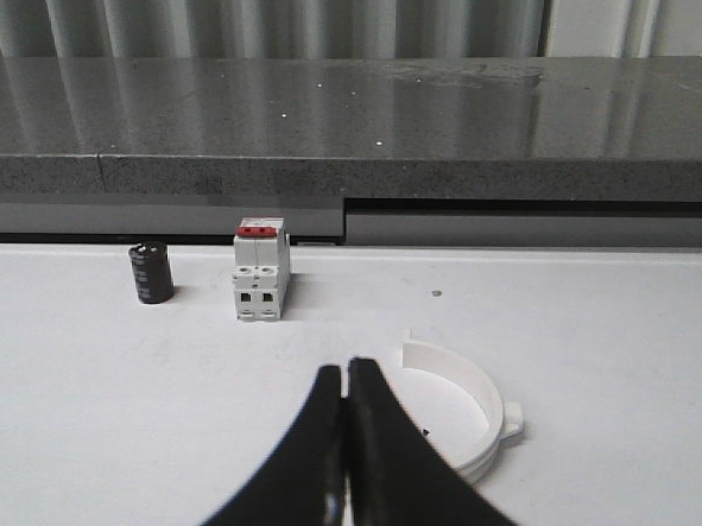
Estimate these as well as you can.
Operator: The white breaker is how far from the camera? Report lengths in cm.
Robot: 45.9
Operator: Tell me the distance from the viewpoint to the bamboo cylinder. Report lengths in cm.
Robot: No bamboo cylinder in view.
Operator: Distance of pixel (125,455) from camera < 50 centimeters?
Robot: Yes.
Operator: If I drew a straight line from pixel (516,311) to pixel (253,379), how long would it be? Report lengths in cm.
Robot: 22.1
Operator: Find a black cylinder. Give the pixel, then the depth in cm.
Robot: (150,272), 48.2 centimeters
